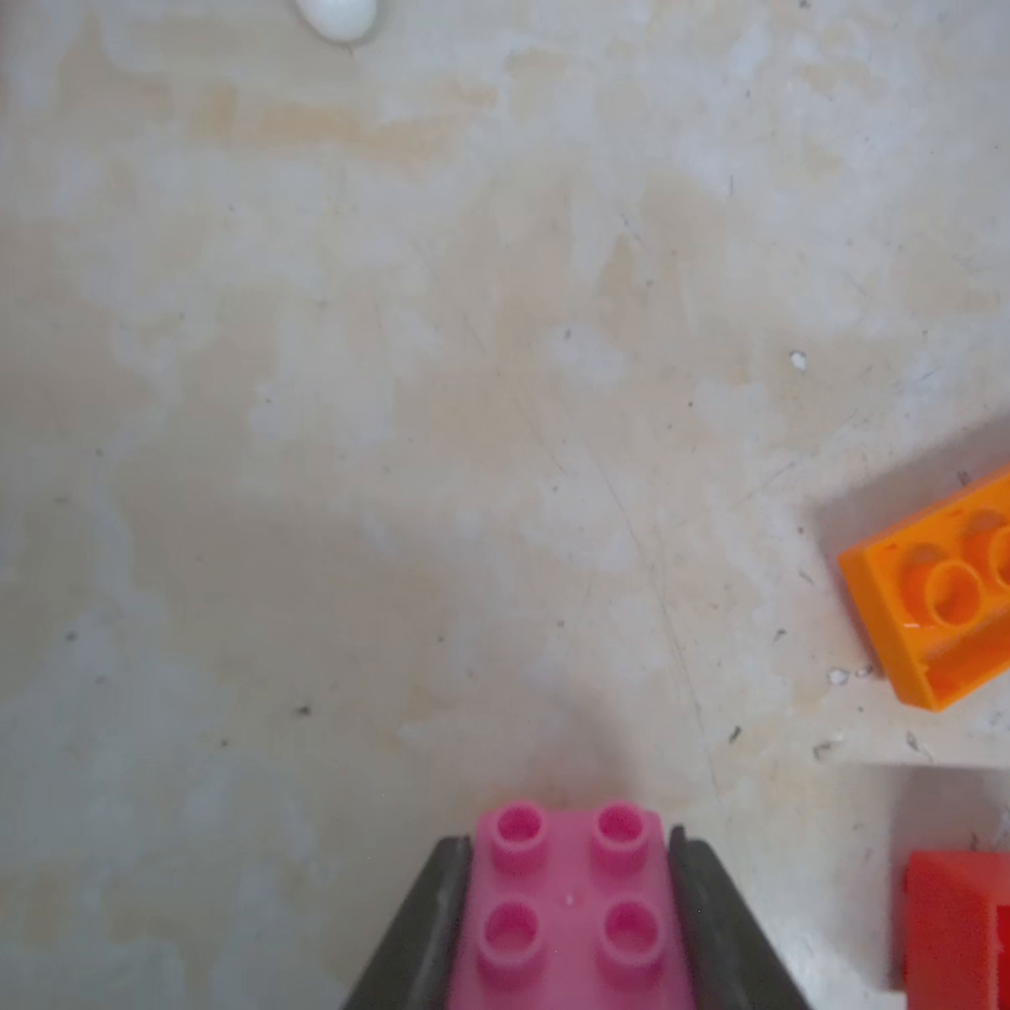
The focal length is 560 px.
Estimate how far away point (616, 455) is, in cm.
11.4
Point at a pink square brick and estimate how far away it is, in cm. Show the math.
Position in the image: (567, 934)
Edge pixels: (465, 906), (674, 906)
Size in the image = 674 - 465 = 209 px
Real size: about 2.9 cm
Depth = focal length * real size / size in the image = 560 * 2.9 / 209 = 7.8 cm
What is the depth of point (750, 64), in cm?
12.6
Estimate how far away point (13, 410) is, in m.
0.099
